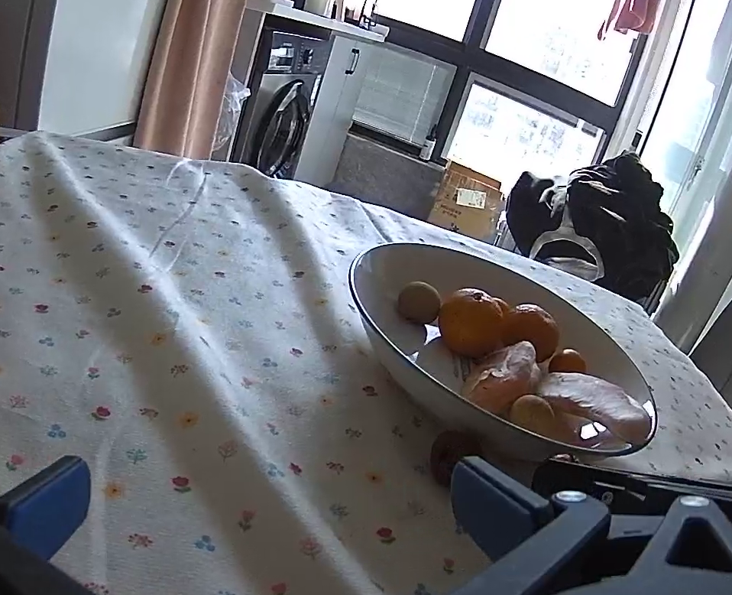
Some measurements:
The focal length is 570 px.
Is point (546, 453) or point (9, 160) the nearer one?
point (546, 453)
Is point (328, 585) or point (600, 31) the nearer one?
point (328, 585)
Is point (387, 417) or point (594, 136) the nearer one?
point (387, 417)
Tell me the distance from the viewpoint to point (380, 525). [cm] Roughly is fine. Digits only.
22
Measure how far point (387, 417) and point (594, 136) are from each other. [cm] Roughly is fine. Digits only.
282
